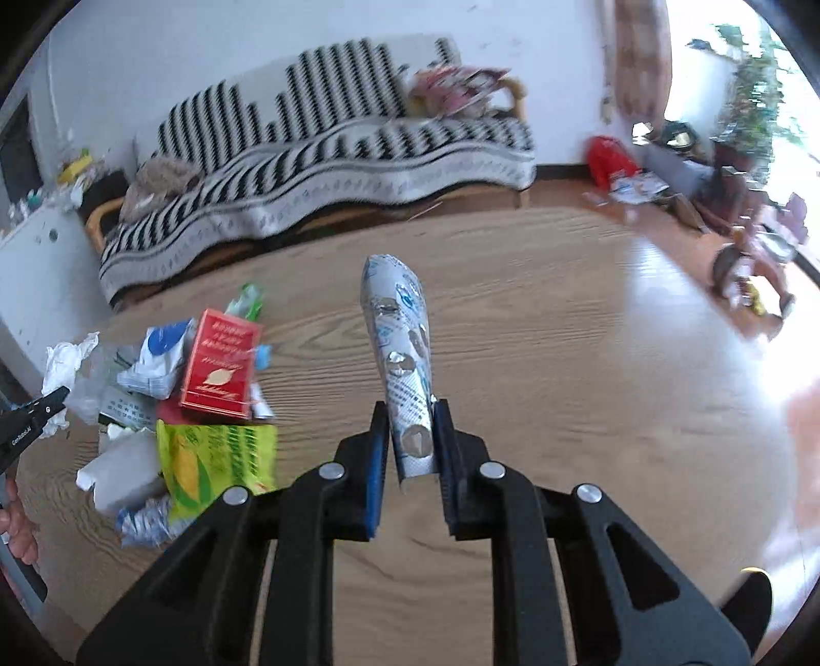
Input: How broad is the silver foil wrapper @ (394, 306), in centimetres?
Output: 1.9 cm
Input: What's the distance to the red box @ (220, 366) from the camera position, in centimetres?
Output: 20.8 cm
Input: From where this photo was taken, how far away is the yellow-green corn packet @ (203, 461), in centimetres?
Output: 15.6 cm
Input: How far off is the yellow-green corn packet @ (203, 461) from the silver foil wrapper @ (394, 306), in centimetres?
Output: 15.8 cm
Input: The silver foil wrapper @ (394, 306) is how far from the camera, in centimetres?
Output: 12.5 cm
